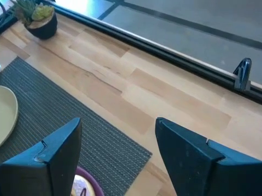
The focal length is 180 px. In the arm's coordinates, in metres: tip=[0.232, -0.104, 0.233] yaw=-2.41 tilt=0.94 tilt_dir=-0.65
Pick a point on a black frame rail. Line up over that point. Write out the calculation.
Black frame rail: at (191, 64)
Spot straight below the gripper: (146, 180)
Error right in the picture ≈ 0.127 m
Error up in the picture ≈ 0.234 m
Picture right, in the arm's axes = (cos(yaw), sin(yaw)) = (cos(-2.41), sin(-2.41)) = (-0.744, -0.668)
Picture up, in the arm's axes = (-sin(yaw), cos(yaw)) = (0.668, -0.744)
Move = error right × picture right + error up × picture up = 0.127 × (-0.744, -0.668) + 0.234 × (0.668, -0.744) = (0.062, -0.259) m
Goal = tip + move = (0.232, -0.104) + (0.062, -0.259) = (0.294, -0.363) m
Length of the move = √(0.062² + (-0.259)²) = 0.266 m
Lined up before moving (within 0.02 m)? 0.266 ≥ 0.02, so no
